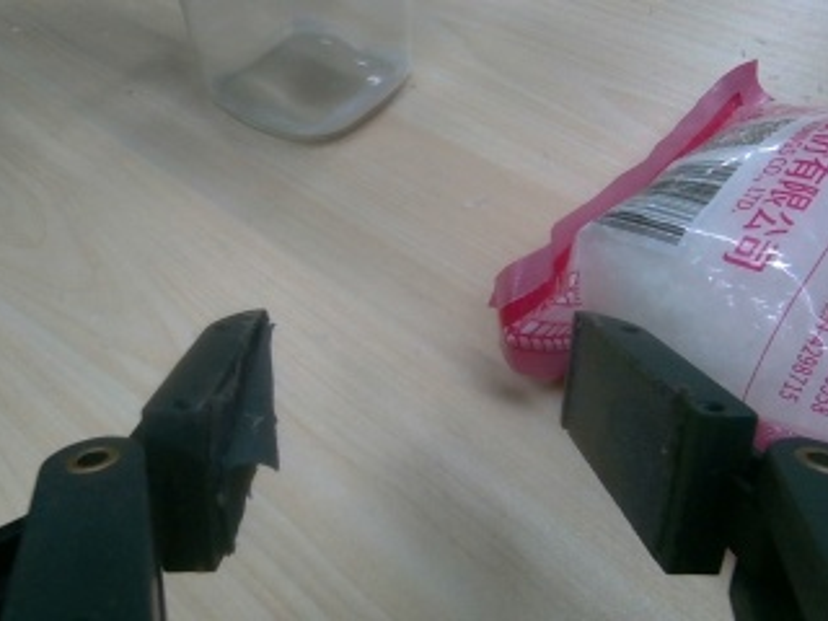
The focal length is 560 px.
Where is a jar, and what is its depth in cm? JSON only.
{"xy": [304, 58], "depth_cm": 25.0}
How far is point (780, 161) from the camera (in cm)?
12.5
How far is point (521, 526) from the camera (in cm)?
13.3
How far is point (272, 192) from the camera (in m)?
0.201
